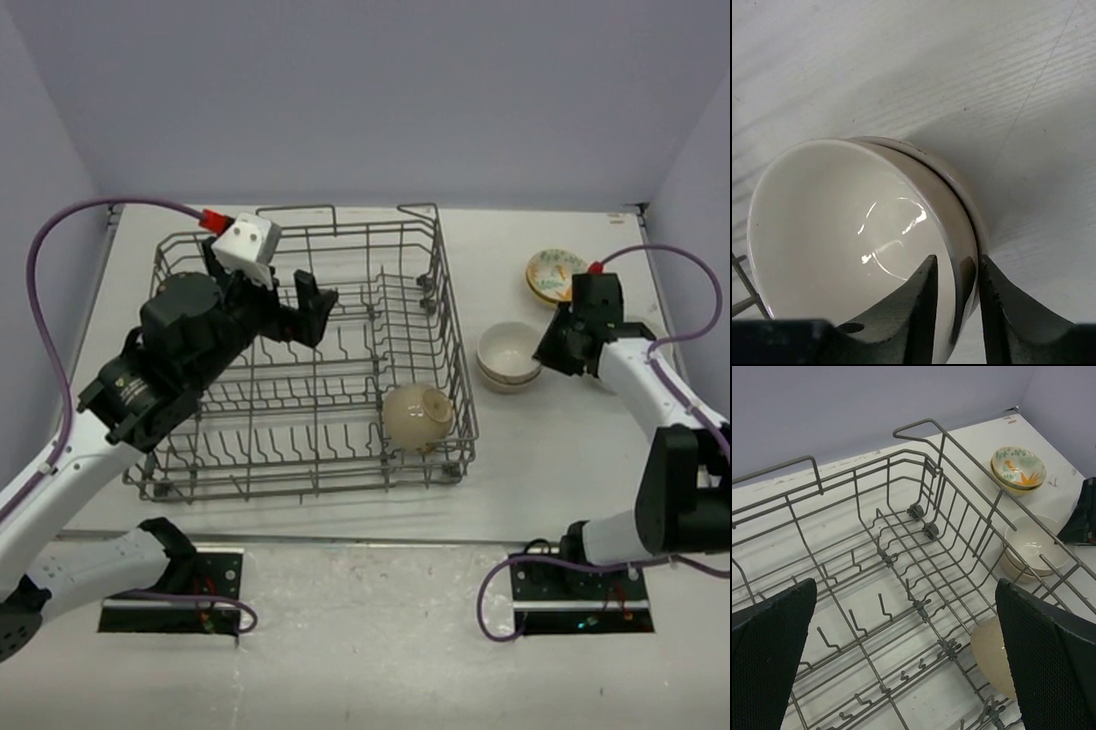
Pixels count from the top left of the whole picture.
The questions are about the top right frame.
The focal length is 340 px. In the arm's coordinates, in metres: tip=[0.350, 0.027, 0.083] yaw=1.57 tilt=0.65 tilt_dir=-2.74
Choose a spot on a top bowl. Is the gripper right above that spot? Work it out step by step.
Top bowl: pixel (842, 227)
Going straight down, the gripper lands at: (959, 255)
Offset right in the picture ≈ -0.084 m
Offset up in the picture ≈ -0.006 m, ignoring height (the point only appears above the landing spot because of the viewpoint)
Picture right, in the arm's axes = (cos(yaw), sin(yaw)) = (cos(1.57), sin(1.57)) = (0.001, 1.000)
Picture up, in the arm's axes = (-sin(yaw), cos(yaw)) = (-1.000, 0.001)
Move = offset right × picture right + offset up × picture up = -0.084 × (0.001, 1.000) + (-0.006) × (-1.000, 0.001) = (0.006, -0.084) m
Goal = tip + move = (0.350, 0.027) + (0.006, -0.084) = (0.356, -0.057) m
Length of the move = √(0.006² + (-0.084)²) = 0.084 m
Lined up (within 0.02 m)? 0.084 ≥ 0.02, so no
